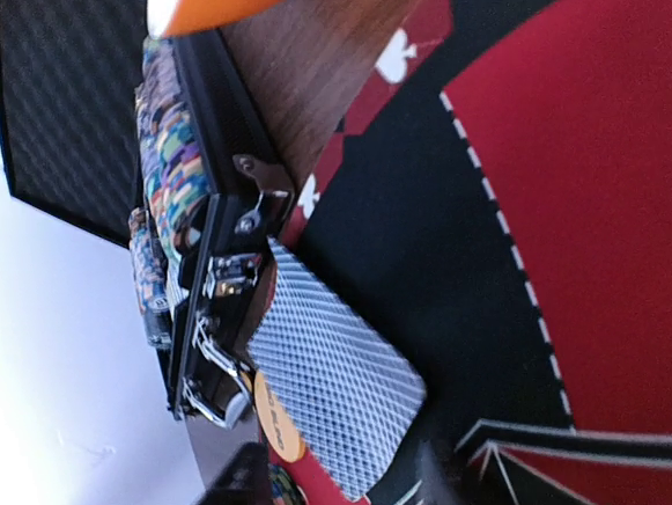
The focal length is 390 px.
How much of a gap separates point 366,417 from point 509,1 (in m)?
0.11

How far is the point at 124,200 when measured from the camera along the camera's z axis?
389 mm

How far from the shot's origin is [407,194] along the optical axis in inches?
3.80

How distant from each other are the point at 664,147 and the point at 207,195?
0.14m

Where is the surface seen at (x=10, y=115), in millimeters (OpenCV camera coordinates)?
(-355, -148, 309)

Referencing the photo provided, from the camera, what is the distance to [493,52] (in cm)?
7.0

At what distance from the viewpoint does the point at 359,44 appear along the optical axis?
10.8 cm

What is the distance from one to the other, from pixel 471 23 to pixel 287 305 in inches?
4.22

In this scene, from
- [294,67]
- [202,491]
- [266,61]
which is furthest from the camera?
[202,491]

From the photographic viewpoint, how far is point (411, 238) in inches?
3.82

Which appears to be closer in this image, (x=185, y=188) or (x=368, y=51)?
(x=368, y=51)

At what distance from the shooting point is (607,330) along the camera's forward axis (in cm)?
5.7

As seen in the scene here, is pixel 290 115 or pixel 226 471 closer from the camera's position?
pixel 226 471

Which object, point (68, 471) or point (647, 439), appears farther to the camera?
point (68, 471)

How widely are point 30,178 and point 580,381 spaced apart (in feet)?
1.75

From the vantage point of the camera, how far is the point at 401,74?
9.3 cm

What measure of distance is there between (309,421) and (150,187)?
0.16 meters

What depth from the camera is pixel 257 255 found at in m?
0.17

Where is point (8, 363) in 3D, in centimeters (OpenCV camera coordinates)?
(-51.0, 17.3, 44.9)

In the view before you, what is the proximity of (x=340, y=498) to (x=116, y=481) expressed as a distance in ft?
1.85

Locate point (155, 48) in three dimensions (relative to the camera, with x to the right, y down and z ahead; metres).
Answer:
(-0.117, -0.131, 0.212)

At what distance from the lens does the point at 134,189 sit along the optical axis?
0.36m

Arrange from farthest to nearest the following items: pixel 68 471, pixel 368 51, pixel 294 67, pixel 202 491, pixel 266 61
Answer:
pixel 202 491 → pixel 68 471 → pixel 266 61 → pixel 294 67 → pixel 368 51
